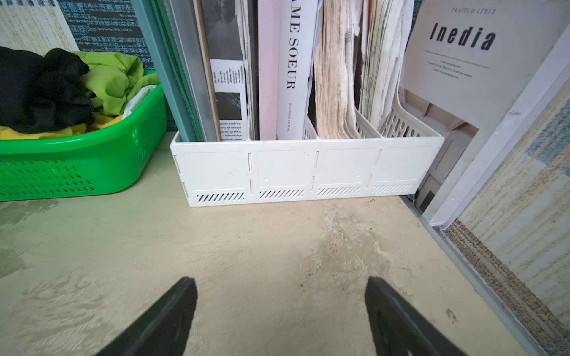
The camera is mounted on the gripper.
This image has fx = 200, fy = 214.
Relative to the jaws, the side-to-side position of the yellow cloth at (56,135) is 24 cm left.
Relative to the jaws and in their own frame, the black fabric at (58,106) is 24 cm left, 5 cm up and 16 cm forward.
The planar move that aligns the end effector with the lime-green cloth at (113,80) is 22 cm left and 8 cm up.
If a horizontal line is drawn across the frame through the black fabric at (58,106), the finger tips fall below it.
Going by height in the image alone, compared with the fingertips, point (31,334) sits lower.
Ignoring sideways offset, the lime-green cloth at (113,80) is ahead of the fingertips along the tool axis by 22 cm.
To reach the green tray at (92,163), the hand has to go left.
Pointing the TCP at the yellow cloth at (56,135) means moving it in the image up.
